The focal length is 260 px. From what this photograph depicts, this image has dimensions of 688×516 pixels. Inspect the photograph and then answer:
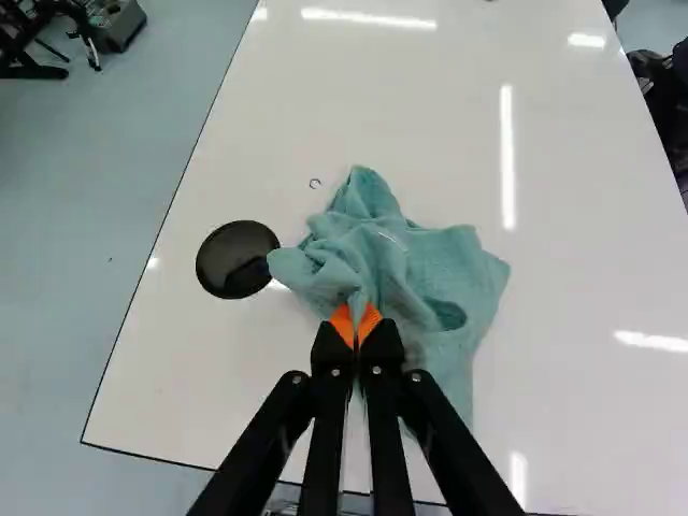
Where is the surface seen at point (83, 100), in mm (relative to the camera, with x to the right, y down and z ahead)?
(-1561, -972, 1401)

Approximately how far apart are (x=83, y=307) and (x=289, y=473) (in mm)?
1326

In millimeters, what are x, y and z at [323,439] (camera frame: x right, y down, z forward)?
(-12, 64, 97)

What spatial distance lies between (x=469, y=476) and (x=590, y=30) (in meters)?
0.656

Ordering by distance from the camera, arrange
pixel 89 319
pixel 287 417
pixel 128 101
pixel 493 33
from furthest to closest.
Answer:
pixel 128 101 → pixel 89 319 → pixel 493 33 → pixel 287 417

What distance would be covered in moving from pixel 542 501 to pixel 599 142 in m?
0.404

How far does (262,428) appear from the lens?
0.101 metres

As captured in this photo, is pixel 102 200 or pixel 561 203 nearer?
pixel 561 203

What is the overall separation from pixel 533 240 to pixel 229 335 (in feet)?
1.082

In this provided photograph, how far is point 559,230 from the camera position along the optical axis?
0.918ft

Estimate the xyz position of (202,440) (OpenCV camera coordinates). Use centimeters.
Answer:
(-13.0, 14.6, 21.7)

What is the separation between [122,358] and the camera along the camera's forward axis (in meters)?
0.239

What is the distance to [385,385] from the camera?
120 mm

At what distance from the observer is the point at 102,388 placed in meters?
0.230

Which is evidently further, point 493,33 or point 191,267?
point 493,33

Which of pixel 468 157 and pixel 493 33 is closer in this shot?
pixel 468 157

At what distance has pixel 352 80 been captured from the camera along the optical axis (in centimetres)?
35.7

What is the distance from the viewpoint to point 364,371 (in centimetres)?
13.2

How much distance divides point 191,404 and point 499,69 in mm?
557

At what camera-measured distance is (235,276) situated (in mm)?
264

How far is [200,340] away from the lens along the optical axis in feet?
0.802

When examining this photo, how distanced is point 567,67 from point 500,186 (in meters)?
0.256

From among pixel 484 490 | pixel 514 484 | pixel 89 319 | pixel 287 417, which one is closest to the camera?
pixel 484 490
